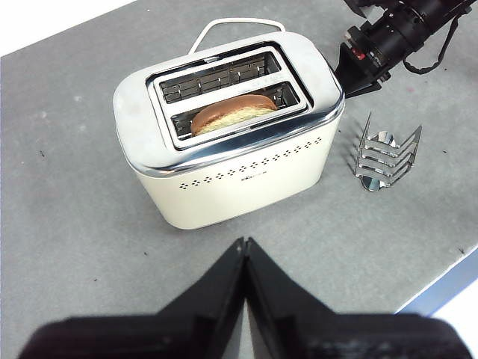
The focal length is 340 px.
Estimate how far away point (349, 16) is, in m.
0.70
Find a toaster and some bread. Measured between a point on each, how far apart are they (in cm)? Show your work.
Toaster: pixel (208, 179), depth: about 36.1 cm
Bread: pixel (231, 111), depth: about 36.3 cm
Gap in the image plane: about 7.6 cm
Depth gap = 36.3 - 36.1 = 0.2 cm
Straight-line distance = sqrt(gap in the image plane^2 + depth gap^2) = sqrt(7.6^2 + 0.2^2) = 7.6 cm
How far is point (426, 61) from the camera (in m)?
0.63
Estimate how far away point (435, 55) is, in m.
0.64
